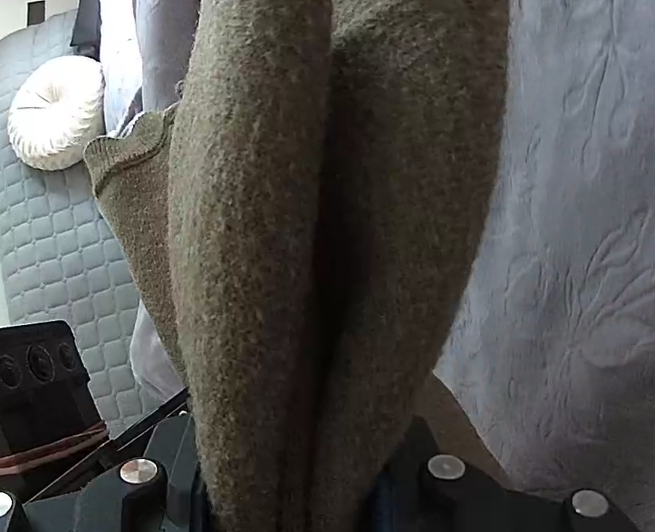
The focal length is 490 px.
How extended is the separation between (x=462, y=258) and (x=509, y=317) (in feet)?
0.535

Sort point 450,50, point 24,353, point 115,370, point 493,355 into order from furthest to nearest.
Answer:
1. point 115,370
2. point 493,355
3. point 24,353
4. point 450,50

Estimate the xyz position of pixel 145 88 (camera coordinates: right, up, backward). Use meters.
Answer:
(-0.251, 0.248, -0.617)

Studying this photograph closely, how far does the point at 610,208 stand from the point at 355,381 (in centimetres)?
13.4

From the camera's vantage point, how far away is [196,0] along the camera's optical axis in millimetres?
569

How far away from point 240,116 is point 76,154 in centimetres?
145.6

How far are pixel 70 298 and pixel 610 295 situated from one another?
1.418m

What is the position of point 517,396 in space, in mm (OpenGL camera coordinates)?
(90, -62, -214)

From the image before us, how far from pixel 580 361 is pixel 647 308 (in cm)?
4.1

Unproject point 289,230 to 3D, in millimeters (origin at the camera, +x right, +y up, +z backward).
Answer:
(-5, 5, -63)

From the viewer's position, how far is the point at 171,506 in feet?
0.237

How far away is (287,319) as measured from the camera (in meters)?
0.066

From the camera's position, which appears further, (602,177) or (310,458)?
(602,177)

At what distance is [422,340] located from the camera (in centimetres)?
7.1

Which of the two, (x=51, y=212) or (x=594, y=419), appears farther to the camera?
(x=51, y=212)

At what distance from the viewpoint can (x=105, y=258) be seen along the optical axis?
133.3 cm

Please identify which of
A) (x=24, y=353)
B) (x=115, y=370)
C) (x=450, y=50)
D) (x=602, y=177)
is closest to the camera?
(x=450, y=50)

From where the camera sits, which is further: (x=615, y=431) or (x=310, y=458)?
(x=615, y=431)

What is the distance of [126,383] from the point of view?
128.5 cm

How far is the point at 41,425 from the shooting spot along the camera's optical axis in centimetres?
18.0

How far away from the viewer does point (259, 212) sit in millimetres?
62

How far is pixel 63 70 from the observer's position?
4.215 feet

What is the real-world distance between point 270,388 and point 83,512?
38 millimetres
